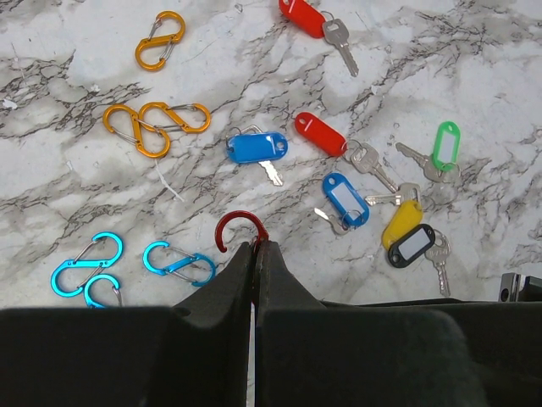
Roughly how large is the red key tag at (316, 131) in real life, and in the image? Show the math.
True span ≈ 4.9 cm
Opposite edges: (296, 117), (345, 151)
Span in the image = sqrt((345 - 296)^2 + (151 - 117)^2) = 60 px
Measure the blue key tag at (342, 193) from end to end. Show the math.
True span ≈ 4.8 cm
Opposite edges: (329, 173), (362, 224)
Span in the image = sqrt((362 - 329)^2 + (224 - 173)^2) = 61 px
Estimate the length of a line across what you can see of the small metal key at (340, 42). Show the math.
True span ≈ 5.4 cm
Opposite edges: (329, 20), (357, 76)
Span in the image = sqrt((357 - 329)^2 + (76 - 20)^2) = 63 px
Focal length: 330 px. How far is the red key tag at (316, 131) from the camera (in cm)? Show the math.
Distance from the camera = focal length * true span / span in the image = 330 * 4.9 / 60 = 27.0 cm
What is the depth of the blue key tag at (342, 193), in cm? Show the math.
Distance from the camera = focal length * true span / span in the image = 330 * 4.8 / 61 = 26.0 cm
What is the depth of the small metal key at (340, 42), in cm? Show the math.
Distance from the camera = focal length * true span / span in the image = 330 * 5.4 / 63 = 28.3 cm
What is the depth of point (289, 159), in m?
0.265
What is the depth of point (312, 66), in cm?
28.0
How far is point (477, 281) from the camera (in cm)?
29.1
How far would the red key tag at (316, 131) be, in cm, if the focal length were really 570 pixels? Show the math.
Distance from the camera = focal length * true span / span in the image = 570 * 4.9 / 60 = 46.5 cm
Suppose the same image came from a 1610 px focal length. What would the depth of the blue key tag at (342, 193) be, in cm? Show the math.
Distance from the camera = focal length * true span / span in the image = 1610 * 4.8 / 61 = 126.7 cm
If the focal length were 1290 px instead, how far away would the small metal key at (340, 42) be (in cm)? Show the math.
Distance from the camera = focal length * true span / span in the image = 1290 * 5.4 / 63 = 110.6 cm
